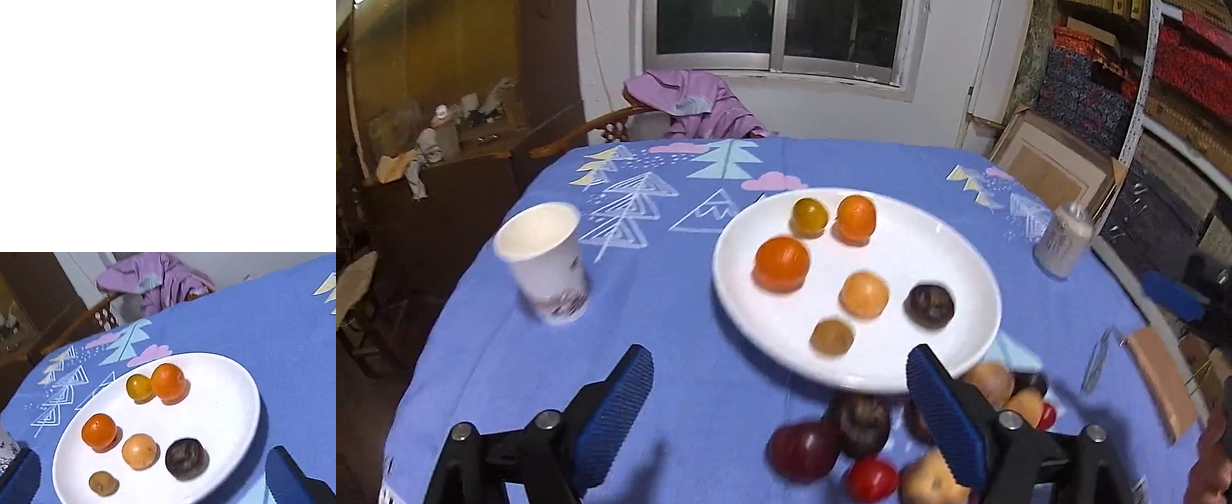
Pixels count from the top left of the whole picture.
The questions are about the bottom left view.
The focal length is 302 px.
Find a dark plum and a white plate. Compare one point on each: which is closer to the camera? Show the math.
Dark plum: at (187, 457), depth ≈ 27.9 cm
White plate: at (231, 406), depth ≈ 33.5 cm
Compare the depths: 27.9 < 33.5
Closer: dark plum
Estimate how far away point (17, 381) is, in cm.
125.2
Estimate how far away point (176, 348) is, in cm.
51.0
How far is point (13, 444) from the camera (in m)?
0.439
